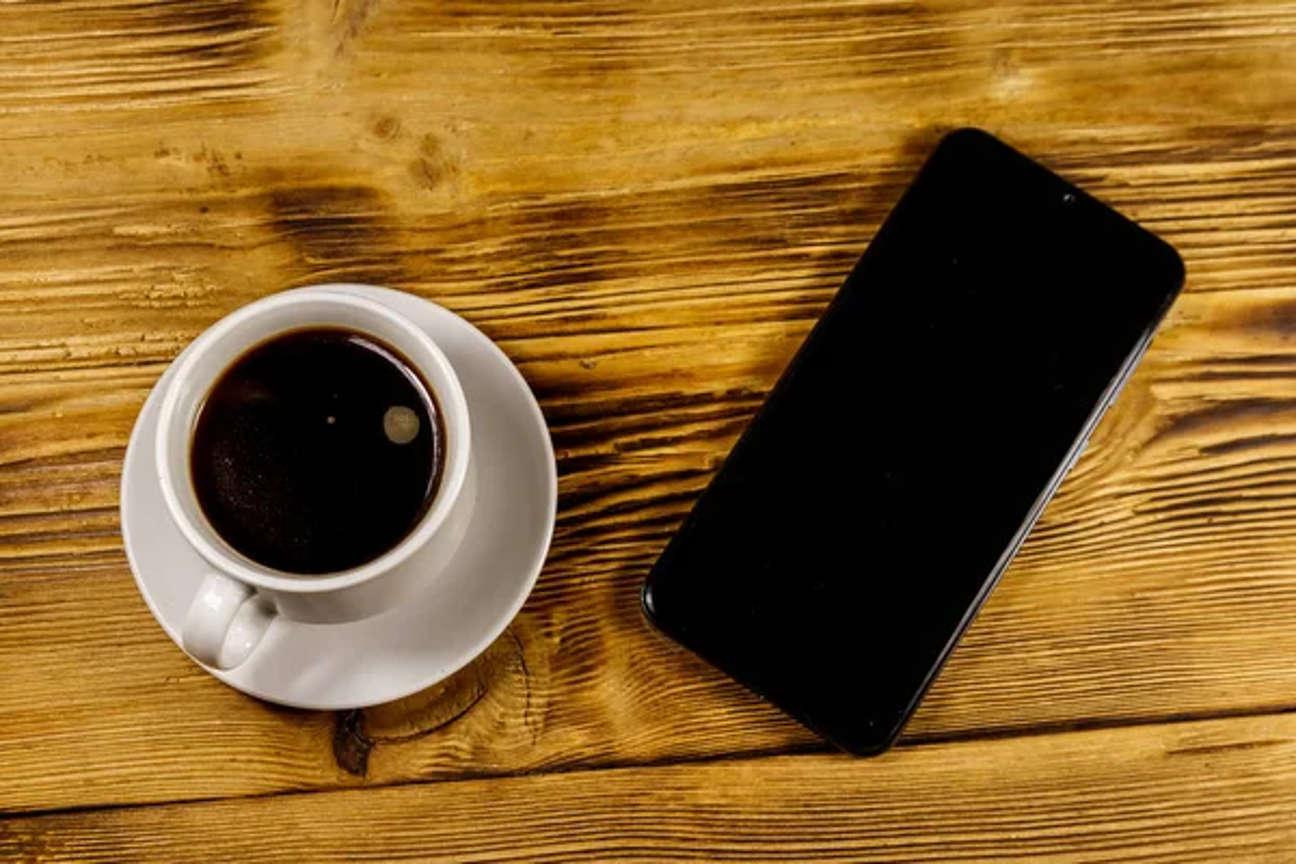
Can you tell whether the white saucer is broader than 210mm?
no
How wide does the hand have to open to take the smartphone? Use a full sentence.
The width of the smartphone is 80mm.
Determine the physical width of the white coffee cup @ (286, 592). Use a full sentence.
In reality, the white coffee cup @ (286, 592) is 78mm wide.
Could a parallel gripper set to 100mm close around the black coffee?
yes
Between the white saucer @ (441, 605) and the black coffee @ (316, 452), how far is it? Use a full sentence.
The Euclidean distance from the black coffee @ (316, 452) to the white saucer @ (441, 605) measures 57mm.
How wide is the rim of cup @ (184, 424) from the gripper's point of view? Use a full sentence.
The real width of the rim of cup @ (184, 424) is roughly 77mm.
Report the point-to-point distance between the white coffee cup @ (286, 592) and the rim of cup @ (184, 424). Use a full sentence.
The white coffee cup @ (286, 592) and the rim of cup @ (184, 424) sit about 51mm from each other.
